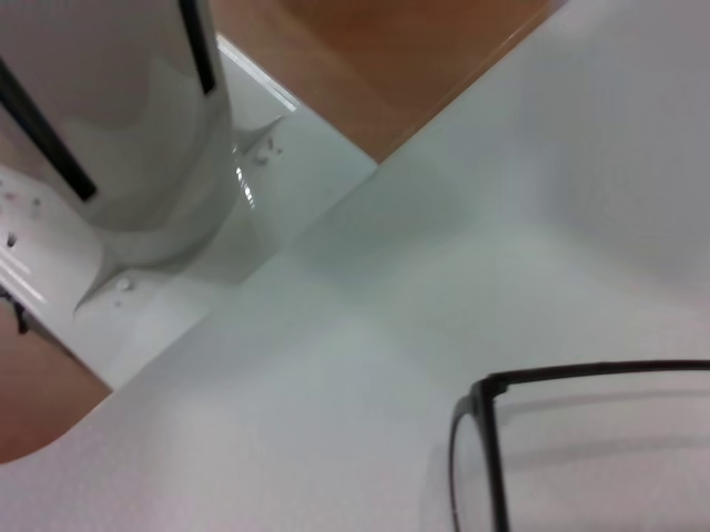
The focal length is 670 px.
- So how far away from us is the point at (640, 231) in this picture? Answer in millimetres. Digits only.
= 289
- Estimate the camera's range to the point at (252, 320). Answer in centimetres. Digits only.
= 26.9
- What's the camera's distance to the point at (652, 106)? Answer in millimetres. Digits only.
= 301
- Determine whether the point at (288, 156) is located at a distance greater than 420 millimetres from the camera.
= yes
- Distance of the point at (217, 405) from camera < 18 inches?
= yes
